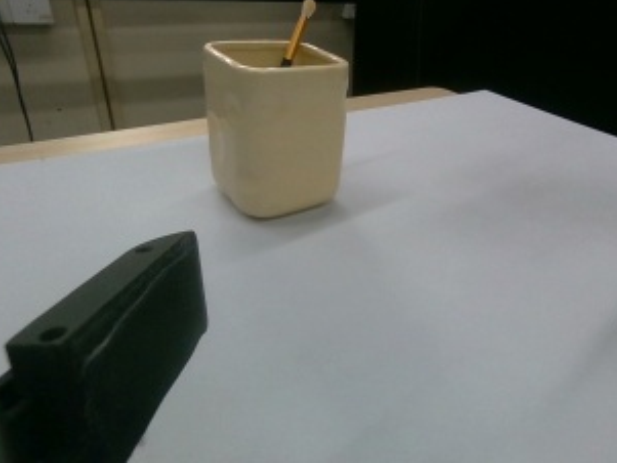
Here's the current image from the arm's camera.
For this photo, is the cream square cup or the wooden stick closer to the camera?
The cream square cup
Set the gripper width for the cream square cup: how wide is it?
About 9.4 cm
